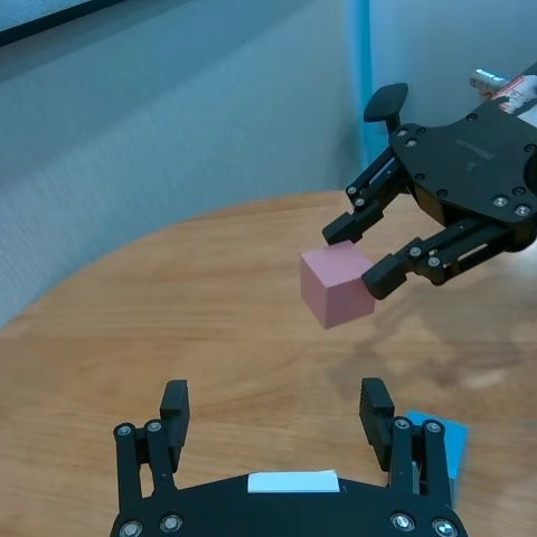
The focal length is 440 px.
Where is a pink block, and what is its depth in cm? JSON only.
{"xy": [335, 293], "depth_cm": 21.4}
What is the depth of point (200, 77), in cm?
69.1
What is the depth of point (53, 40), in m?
0.484
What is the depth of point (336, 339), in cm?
33.2
